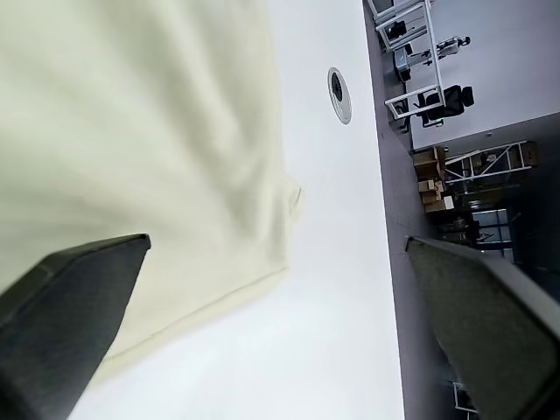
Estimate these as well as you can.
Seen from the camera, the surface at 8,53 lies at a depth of 8 cm.
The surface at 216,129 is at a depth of 14 cm.
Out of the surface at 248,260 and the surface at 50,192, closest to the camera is the surface at 50,192.
